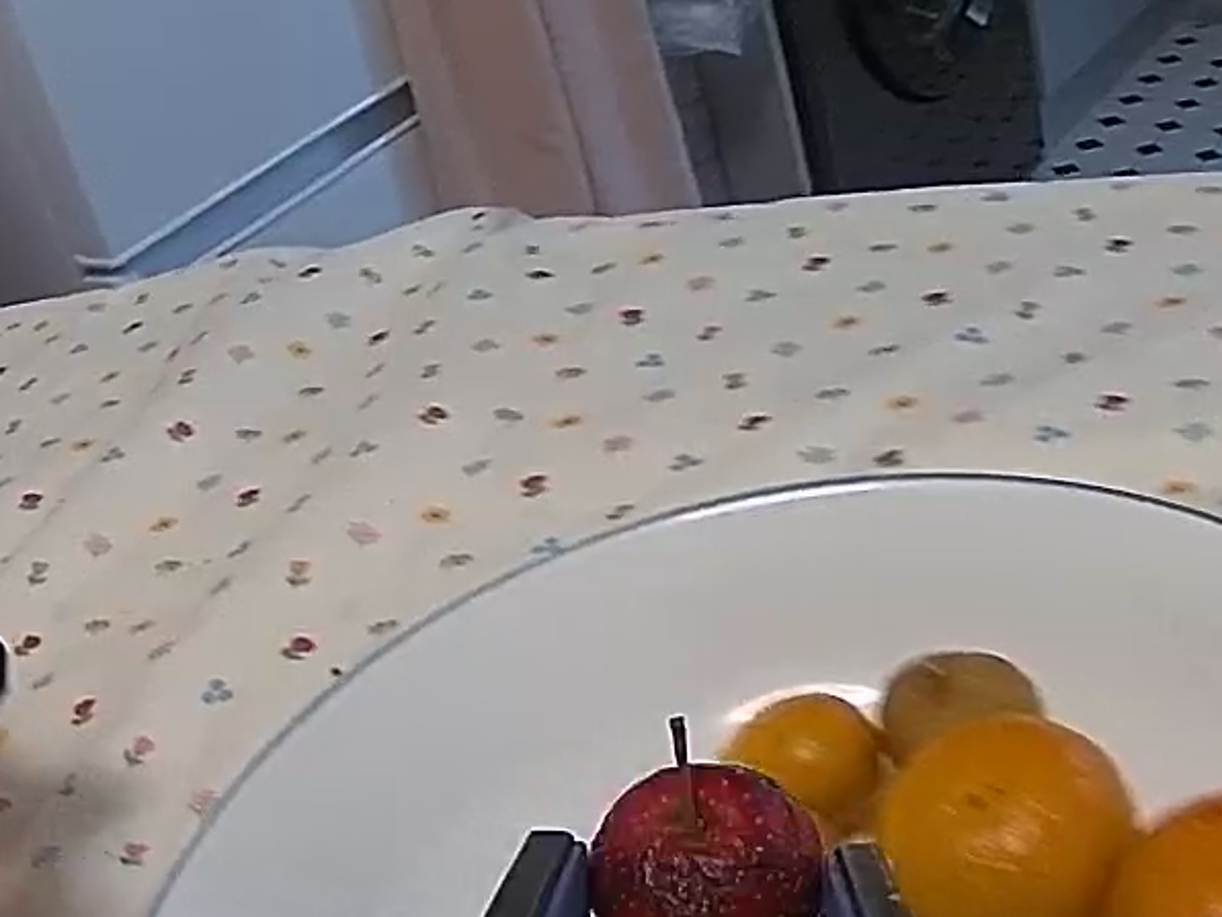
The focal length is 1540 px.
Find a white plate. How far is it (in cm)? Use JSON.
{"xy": [1165, 628], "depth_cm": 24.1}
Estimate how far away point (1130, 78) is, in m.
2.374
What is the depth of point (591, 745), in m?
0.263
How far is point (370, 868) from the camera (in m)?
0.241
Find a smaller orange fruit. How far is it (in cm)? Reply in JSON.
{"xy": [1005, 823], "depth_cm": 20.5}
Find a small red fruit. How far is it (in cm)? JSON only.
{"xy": [710, 860], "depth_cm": 13.6}
